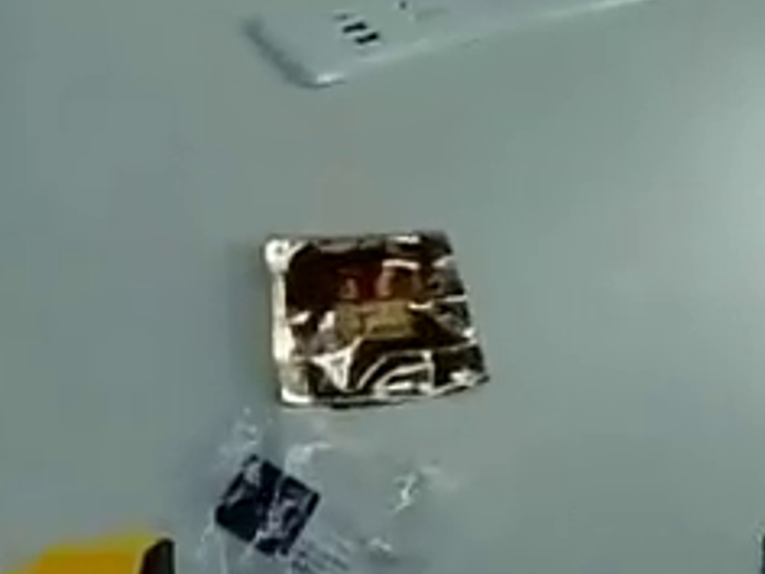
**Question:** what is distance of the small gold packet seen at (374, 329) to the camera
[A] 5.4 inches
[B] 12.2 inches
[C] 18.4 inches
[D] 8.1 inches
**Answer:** D

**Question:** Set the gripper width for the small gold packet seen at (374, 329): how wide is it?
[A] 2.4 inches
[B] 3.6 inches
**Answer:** A

